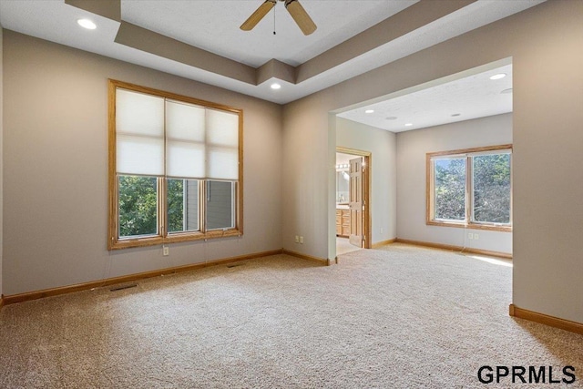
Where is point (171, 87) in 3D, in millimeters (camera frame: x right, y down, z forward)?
(-1739, -1548, 4043)

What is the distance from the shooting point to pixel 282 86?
14.6ft

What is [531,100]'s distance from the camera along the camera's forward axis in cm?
256

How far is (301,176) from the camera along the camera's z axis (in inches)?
200

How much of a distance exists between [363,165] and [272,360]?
5.05m

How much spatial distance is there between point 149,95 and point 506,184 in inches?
258

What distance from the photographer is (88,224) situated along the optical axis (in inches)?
133

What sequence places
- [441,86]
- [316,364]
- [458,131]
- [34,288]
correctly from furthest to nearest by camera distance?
1. [458,131]
2. [441,86]
3. [34,288]
4. [316,364]

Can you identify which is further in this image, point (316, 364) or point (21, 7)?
point (21, 7)

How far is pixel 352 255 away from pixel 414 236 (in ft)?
7.11

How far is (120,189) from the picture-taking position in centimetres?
369

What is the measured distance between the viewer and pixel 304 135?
4984 millimetres

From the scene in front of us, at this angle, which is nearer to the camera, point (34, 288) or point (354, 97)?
point (34, 288)

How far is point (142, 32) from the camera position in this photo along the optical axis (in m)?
3.34

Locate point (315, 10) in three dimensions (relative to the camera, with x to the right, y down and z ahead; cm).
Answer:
(26, -195, 296)

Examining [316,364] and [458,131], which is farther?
[458,131]

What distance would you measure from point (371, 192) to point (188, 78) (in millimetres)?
4294

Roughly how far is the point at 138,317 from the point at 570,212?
13.0 ft

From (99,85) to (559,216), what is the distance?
16.7 ft

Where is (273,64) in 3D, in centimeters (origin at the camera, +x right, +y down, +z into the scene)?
(-26, -191, 409)

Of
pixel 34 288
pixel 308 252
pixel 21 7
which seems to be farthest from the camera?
pixel 308 252

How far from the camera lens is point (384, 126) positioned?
252 inches

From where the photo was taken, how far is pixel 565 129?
7.84 ft
